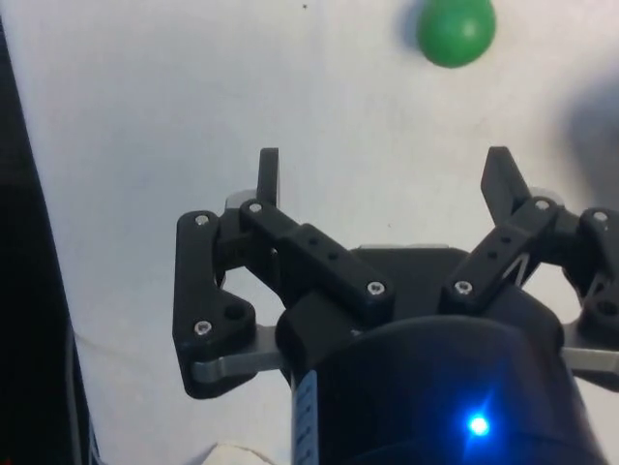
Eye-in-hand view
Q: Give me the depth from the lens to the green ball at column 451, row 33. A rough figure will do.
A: 319mm
